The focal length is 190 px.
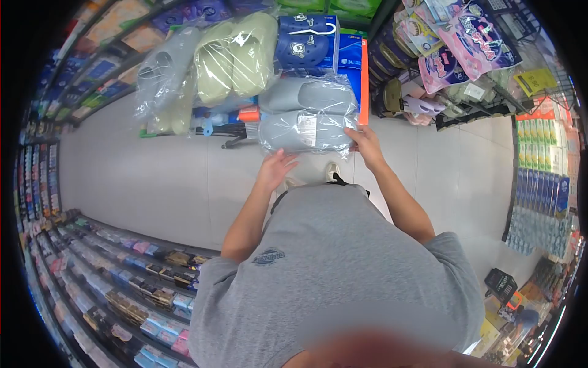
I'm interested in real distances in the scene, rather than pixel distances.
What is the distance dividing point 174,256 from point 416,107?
6.939 feet

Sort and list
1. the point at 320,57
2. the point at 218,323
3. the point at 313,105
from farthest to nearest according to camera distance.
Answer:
1. the point at 313,105
2. the point at 320,57
3. the point at 218,323

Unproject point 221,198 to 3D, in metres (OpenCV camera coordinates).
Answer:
(-0.696, 0.047, 1.511)

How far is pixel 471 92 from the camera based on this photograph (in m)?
0.413

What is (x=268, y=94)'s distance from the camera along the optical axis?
459 millimetres

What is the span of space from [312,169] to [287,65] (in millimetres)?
1036

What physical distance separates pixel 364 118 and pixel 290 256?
52.7 cm

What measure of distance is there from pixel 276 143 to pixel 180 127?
1.051 ft

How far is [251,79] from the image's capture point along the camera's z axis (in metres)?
0.356

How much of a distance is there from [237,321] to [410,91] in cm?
118.0

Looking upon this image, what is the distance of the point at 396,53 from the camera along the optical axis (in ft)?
2.161

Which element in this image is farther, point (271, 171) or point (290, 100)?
point (271, 171)

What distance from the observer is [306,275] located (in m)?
0.216

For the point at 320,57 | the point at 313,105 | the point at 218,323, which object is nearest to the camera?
the point at 218,323

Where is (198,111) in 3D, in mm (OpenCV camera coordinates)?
(-366, -283, 548)

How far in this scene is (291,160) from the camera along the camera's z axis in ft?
1.807

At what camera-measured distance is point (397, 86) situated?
0.867m

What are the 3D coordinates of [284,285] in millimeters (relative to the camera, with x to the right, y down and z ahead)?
(-22, 111, 206)

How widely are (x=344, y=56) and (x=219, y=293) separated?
0.662m

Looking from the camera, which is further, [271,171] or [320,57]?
[271,171]

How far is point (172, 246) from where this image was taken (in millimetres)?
1508

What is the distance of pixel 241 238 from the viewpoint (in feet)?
1.408
